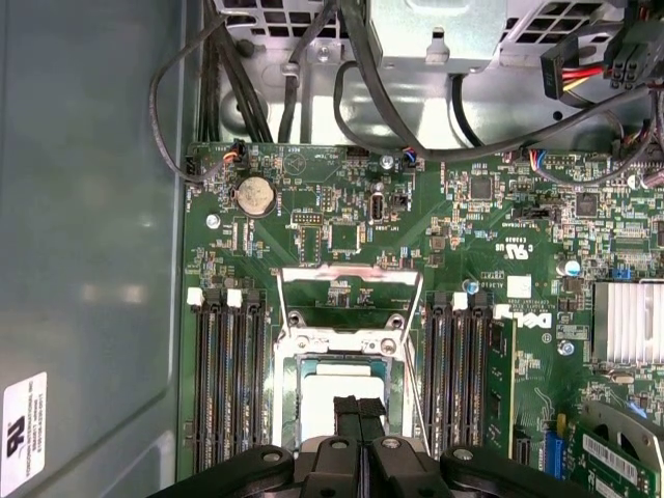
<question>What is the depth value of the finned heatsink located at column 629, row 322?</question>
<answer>It's about 8.2 inches away.</answer>
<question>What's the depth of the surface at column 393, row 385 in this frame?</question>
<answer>It's about 8.7 inches away.</answer>
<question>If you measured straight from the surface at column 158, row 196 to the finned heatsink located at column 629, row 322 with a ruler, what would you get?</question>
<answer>They're about 9.7 inches apart.</answer>
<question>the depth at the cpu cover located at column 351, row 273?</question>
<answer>Roughly 8.6 inches.</answer>
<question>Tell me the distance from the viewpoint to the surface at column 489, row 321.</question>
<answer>The camera is 8.5 inches from the surface at column 489, row 321.</answer>
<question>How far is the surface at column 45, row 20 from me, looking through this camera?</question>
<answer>Maybe 4.8 inches.</answer>
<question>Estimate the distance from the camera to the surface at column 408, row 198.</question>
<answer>Maybe 8.8 inches.</answer>
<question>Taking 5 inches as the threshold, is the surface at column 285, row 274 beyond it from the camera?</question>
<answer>yes</answer>
